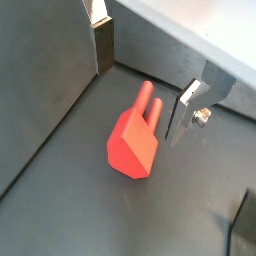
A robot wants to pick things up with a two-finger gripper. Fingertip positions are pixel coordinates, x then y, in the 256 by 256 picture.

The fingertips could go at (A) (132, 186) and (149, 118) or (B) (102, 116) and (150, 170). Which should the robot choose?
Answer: A

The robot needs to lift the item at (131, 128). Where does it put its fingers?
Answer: [[120, 180], [143, 115]]

